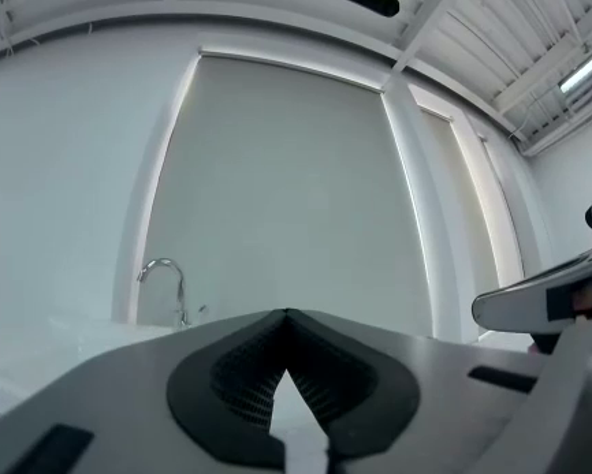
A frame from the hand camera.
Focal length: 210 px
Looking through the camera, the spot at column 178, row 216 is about 33.3in away.
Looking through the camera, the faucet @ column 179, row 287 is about 23.2in away.
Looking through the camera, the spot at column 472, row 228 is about 56.1in away.
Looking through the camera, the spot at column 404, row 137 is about 53.0in away.
